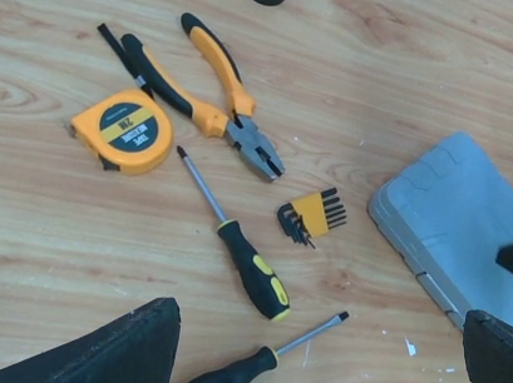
Suppose the frame gets spun around a half turn. Would the round tape measure at <126, 129> then be to the left or right of the pliers at <236, 127>?
1: left
2: right
2: right
Taking horizontal pixel position as a number rising toward the right, does the round tape measure at <126, 129> score higher than the pliers at <236, 127>?
1: yes
2: no
2: no
